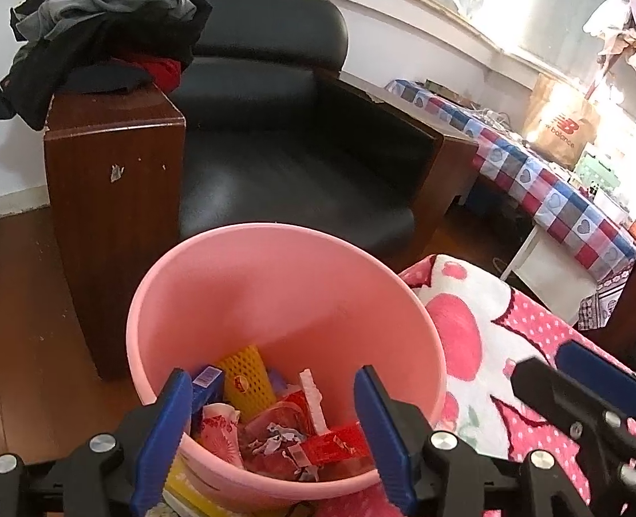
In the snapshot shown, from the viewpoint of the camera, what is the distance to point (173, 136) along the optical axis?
0.391 metres

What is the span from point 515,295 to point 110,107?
0.562 m

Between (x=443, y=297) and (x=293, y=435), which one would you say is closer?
(x=293, y=435)

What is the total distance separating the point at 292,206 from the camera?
69.1 centimetres

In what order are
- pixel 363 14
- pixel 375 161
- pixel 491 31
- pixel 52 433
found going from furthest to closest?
pixel 491 31 → pixel 363 14 → pixel 375 161 → pixel 52 433

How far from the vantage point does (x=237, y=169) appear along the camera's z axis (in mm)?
747

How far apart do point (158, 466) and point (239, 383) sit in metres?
0.308

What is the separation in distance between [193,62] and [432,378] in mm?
884

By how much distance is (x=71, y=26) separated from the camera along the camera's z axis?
368mm

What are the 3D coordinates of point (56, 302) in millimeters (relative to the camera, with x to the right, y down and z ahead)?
(-659, 100, 712)

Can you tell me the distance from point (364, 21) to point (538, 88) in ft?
2.926

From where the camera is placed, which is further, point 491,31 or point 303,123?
point 491,31

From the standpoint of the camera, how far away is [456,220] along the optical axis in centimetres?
172.9

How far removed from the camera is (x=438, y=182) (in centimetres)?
80.2

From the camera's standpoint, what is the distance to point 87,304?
474 millimetres

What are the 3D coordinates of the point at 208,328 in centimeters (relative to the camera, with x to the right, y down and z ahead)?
(-10.2, 6.5, 31.6)

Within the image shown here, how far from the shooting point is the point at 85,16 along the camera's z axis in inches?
14.82
